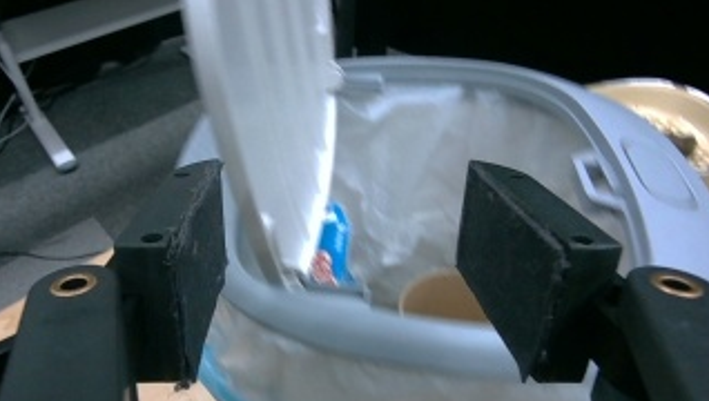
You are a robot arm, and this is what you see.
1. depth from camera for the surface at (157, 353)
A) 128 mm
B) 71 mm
B
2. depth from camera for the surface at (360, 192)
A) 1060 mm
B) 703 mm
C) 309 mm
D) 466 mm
C
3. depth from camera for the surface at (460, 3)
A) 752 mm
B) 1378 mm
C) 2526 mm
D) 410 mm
B
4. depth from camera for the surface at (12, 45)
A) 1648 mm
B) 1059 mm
A
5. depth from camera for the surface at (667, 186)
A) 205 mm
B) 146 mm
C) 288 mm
A
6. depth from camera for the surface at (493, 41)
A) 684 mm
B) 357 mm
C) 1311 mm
C
